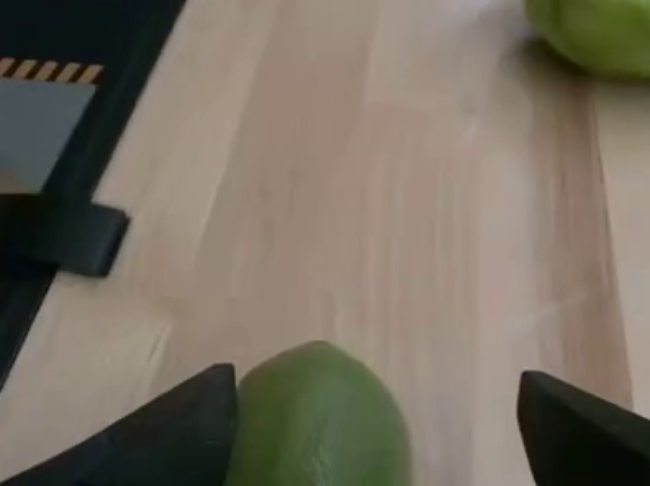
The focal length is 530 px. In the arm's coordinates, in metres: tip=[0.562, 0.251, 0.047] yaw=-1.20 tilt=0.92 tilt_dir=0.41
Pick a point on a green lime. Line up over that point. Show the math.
Green lime: at (316, 467)
Spot straight below the gripper: (384, 392)
Gap right in the picture ~ -0.014 m
Gap up in the picture ~ -0.016 m
Picture right, in the arm's axes = (cos(yaw), sin(yaw)) = (cos(-1.20), sin(-1.20)) = (0.362, -0.932)
Picture up, in the arm's axes = (-sin(yaw), cos(yaw)) = (0.932, 0.362)
Move = gap right * picture right + gap up * picture up = -0.014 * (0.362, -0.932) + (-0.016) * (0.932, 0.362) = (-0.020, 0.007) m
Goal = tip + move = (0.562, 0.251) + (-0.020, 0.007) = (0.542, 0.258) m
Distance to move = sqrt((-0.020)**2 + 0.007**2) = 0.021 m
Lined up before the move (within 0.02 m)? 0.021 >= 0.02, so no
